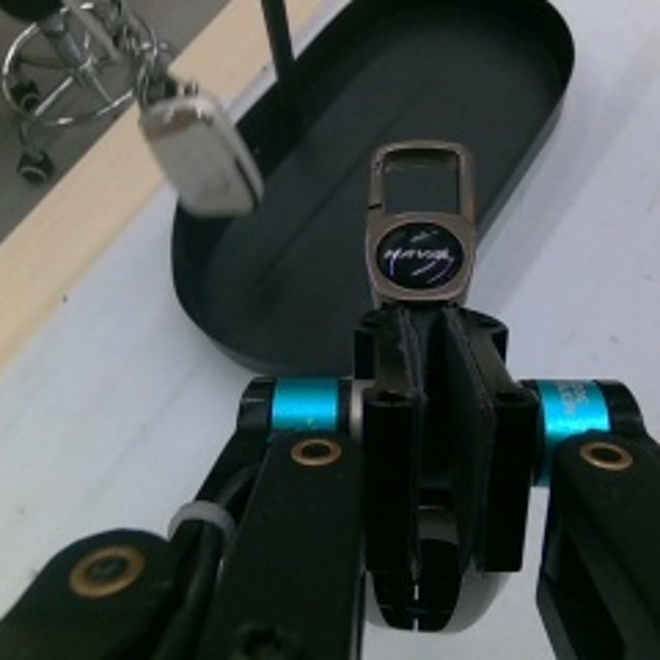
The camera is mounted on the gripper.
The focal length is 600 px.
* **the key fob located at x=188, y=130 breadth:** 0.037 metres
* **object length the key fob located at x=188, y=130:** 0.061 metres
